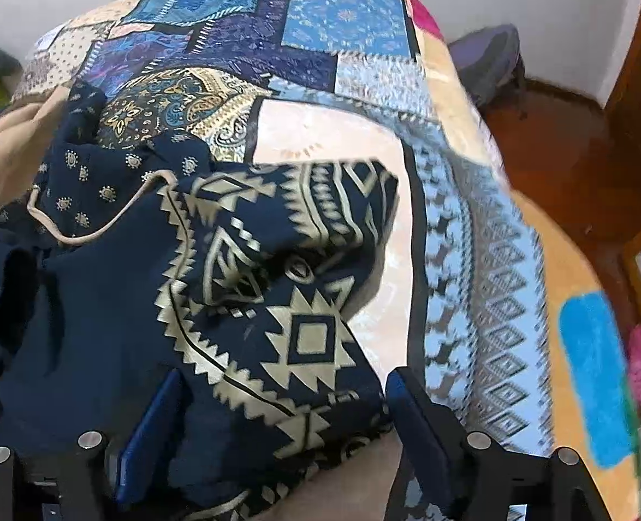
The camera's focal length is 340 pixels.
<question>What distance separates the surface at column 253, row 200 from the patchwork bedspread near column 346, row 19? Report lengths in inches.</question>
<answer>I'd say 19.0 in.</answer>
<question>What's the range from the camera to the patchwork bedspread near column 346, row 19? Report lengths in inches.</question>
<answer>Roughly 17.3 in from the viewpoint.</answer>
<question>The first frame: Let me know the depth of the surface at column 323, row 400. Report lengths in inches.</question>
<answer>That's 3.8 in.</answer>
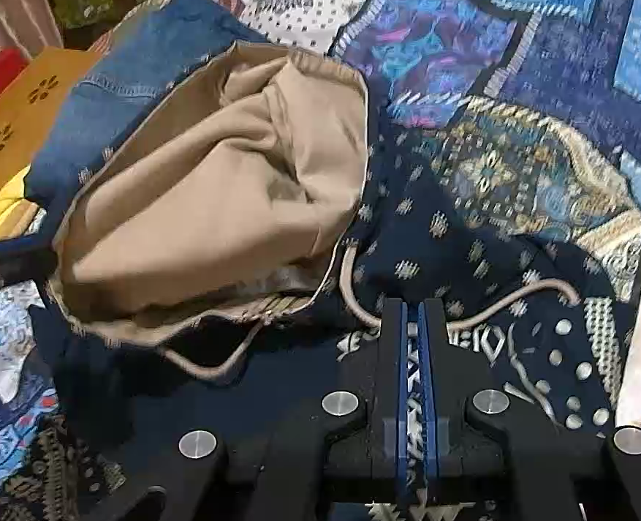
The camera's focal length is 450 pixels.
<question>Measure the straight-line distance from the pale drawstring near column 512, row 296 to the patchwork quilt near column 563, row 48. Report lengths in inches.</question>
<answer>The distance is about 14.7 in.</answer>
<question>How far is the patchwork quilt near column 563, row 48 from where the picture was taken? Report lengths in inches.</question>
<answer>17.3 in from the camera.</answer>
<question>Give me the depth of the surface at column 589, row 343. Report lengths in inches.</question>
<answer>Around 8.1 in.</answer>
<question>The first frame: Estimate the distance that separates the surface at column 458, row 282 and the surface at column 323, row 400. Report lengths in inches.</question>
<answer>That's roughly 3.5 in.</answer>
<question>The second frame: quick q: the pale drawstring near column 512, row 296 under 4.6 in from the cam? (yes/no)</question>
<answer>no</answer>
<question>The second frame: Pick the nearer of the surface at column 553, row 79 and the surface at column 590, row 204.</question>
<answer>That would be the surface at column 590, row 204.</answer>
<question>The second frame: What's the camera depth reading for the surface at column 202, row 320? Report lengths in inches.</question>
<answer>Looks like 10.5 in.</answer>
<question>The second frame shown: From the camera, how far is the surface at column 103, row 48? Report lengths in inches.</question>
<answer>Maybe 37.9 in.</answer>
